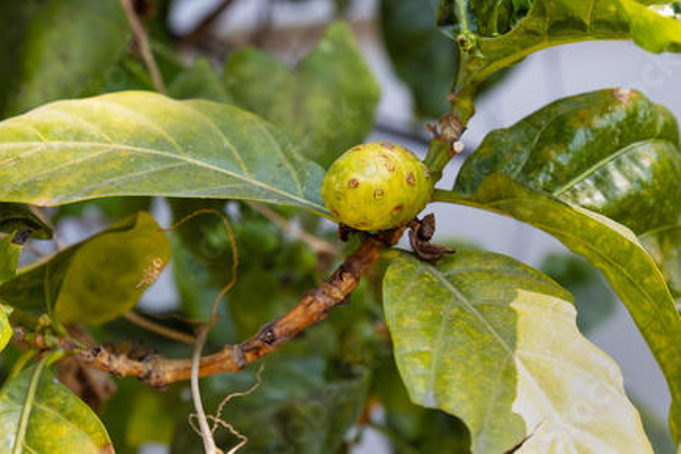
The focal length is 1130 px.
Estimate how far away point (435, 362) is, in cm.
40.0
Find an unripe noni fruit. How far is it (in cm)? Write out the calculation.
Location: (376, 187)
Endpoints: (321, 191), (431, 182)
Size in pixels = sqrt((431 - 321)**2 + (191 - 182)**2) = 110 px
Physical size ~ 4.1 cm
Distance = focal length * physical size / size in pixels = 1130 * 4.1 / 110 = 42.1 cm
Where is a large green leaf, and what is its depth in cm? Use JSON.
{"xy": [124, 154], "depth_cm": 45.8}
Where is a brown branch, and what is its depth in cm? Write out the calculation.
Location: (260, 340)
Endpoints: (82, 362), (401, 234)
Size in pixels = sqrt((401 - 82)**2 + (362 - 234)**2) = 344 px
Physical size ~ 13.7 cm
Distance = focal length * physical size / size in pixels = 1130 * 13.7 / 344 = 45.0 cm
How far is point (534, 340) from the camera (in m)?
0.410
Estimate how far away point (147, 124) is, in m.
0.476
